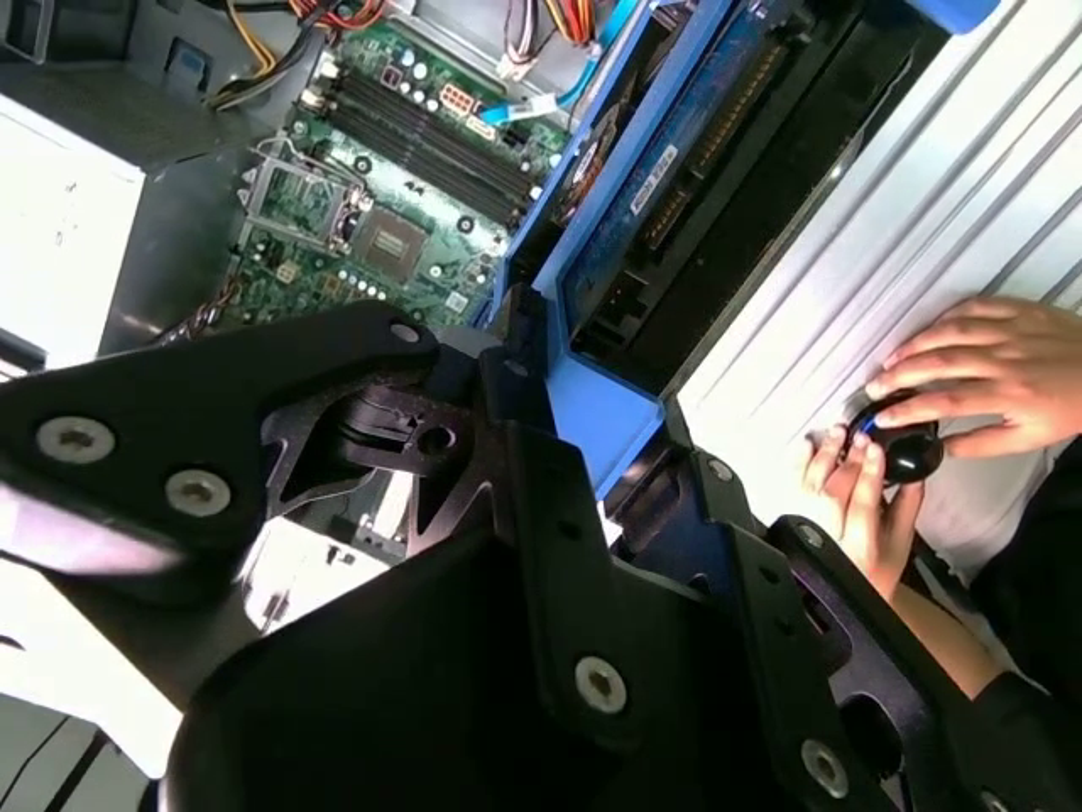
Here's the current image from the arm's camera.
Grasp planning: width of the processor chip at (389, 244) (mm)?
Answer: 42 mm
